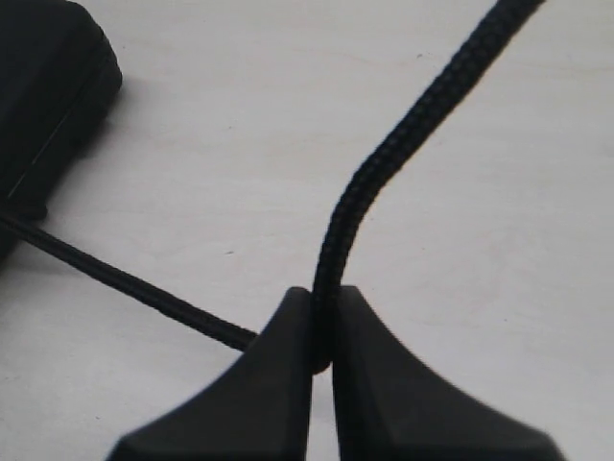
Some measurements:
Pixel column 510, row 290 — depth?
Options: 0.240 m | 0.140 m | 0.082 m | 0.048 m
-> 0.240 m
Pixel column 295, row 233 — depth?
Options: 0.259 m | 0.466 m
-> 0.259 m
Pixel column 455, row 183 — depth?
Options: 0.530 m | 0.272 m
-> 0.272 m
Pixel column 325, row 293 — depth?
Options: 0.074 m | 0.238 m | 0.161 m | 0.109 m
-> 0.109 m
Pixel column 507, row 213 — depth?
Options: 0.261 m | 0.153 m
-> 0.261 m
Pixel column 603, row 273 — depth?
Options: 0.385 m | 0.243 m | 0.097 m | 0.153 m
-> 0.243 m
